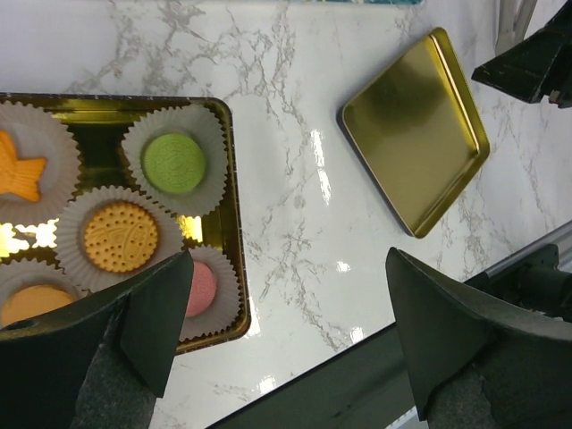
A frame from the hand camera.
**Which side should I shove the green cookie from, left or right, so it slides out of the frame across the closer side edge?**
Right.

**Taking max over x of the image's centre point and the green cookie, which would be picked, the centre or the object?**
The centre.

